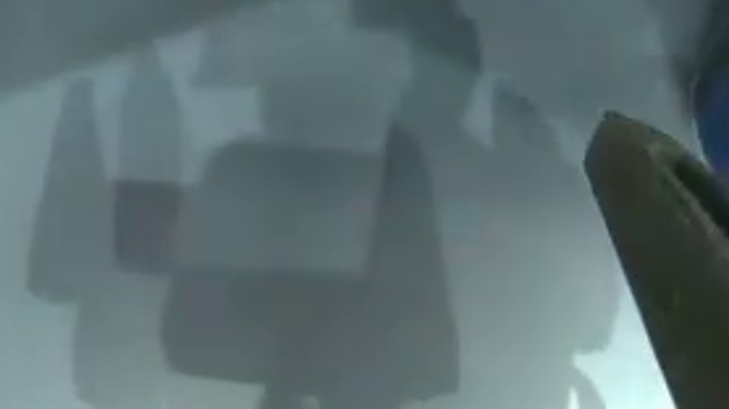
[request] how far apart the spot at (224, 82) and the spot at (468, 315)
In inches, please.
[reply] They're about 3.2 inches apart.
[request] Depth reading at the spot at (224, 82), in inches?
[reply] It's about 8.5 inches away.
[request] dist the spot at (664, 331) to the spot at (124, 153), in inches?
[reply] ~5.4 inches
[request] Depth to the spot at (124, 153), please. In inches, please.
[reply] The depth is 8.4 inches.
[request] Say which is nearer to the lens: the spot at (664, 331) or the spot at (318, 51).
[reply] The spot at (664, 331), it seems.
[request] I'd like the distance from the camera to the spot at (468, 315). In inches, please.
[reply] 8.2 inches.
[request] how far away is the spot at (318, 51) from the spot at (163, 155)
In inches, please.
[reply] ~1.9 inches
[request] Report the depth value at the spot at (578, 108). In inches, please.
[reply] Looks like 8.5 inches.
